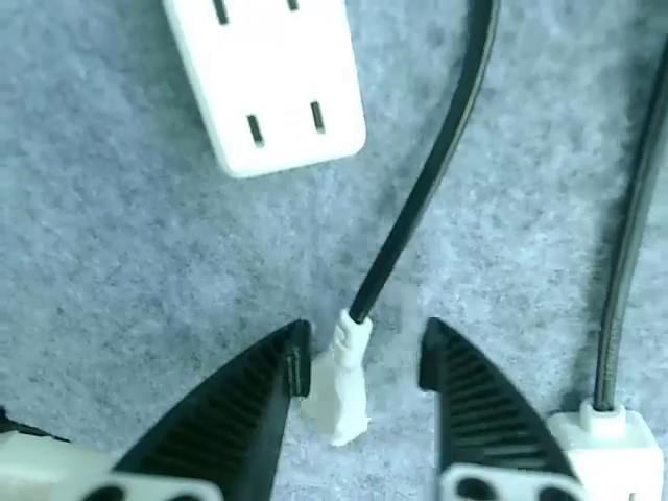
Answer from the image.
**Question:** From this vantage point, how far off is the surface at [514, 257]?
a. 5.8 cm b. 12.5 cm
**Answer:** b

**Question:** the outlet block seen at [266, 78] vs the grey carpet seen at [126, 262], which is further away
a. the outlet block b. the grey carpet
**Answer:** b

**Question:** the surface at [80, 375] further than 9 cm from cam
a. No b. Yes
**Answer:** b

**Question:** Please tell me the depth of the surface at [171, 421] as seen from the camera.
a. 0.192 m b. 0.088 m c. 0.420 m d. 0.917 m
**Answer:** b

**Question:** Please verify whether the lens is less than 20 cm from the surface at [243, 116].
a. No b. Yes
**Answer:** b

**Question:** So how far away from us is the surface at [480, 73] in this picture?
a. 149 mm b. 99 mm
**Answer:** b

